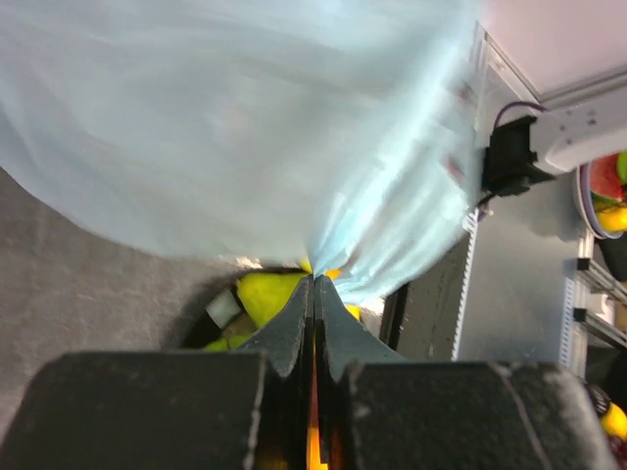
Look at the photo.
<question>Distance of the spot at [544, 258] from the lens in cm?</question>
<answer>74.5</answer>
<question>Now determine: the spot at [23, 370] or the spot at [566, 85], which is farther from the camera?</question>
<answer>spot at [566, 85]</answer>
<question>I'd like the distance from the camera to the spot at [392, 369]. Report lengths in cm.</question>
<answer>3.3</answer>
